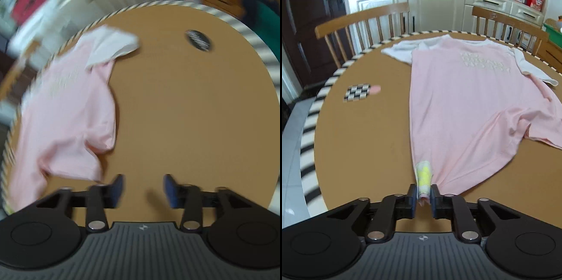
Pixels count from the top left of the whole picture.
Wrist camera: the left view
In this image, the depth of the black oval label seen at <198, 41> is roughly 26cm.
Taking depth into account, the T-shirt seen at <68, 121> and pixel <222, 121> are 32cm apart.
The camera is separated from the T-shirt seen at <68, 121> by 35cm.
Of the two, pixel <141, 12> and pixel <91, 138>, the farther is pixel <141, 12>.
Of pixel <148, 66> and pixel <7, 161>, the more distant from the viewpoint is pixel <7, 161>.
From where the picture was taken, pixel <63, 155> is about 32cm away.
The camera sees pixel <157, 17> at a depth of 35cm.
